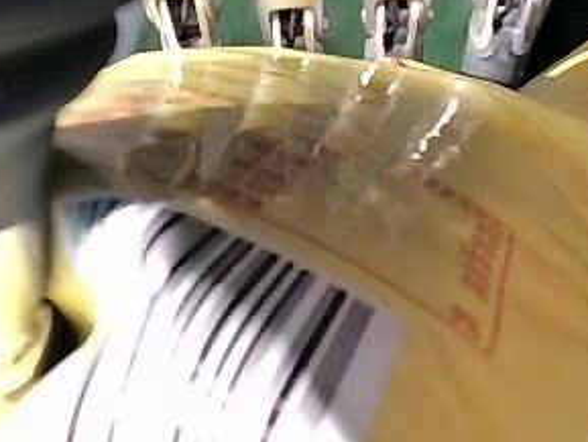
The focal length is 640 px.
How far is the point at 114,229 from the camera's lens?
2.95 inches

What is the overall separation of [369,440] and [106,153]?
5.0cm

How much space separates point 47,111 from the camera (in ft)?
0.208

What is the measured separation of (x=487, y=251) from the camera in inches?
3.32

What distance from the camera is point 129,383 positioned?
0.068 metres

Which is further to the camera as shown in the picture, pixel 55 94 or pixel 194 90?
pixel 194 90

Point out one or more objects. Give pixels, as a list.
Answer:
- bag (344, 390)

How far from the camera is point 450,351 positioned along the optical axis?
2.88 inches

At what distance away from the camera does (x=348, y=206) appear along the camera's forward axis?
3.34 inches

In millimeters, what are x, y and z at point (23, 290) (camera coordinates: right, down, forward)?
(-32, 8, 77)

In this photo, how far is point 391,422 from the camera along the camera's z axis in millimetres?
64

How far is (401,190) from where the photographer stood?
89 millimetres

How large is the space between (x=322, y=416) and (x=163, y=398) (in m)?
0.017

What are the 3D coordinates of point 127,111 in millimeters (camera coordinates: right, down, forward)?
(-25, -16, 94)

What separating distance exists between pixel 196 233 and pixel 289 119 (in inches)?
1.28

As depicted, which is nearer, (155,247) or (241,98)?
(155,247)

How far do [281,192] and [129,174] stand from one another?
0.020 m
